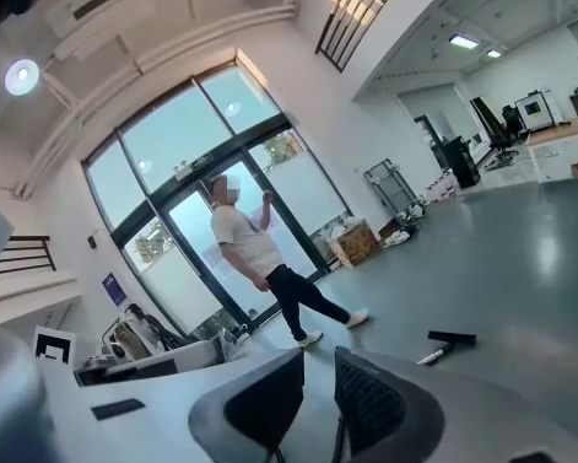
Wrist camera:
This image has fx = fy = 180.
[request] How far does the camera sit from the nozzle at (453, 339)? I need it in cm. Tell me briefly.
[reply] It's roughly 64 cm from the lens.
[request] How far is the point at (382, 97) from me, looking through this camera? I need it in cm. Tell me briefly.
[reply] 313 cm or so.
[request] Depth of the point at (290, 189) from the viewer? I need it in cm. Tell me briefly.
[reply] That's 307 cm.
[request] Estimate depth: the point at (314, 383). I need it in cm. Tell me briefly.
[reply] Somewhere near 106 cm.
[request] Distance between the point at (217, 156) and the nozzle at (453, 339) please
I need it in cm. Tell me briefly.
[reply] approx 345 cm
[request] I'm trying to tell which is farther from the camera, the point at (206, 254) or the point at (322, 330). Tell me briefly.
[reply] The point at (206, 254) is further.
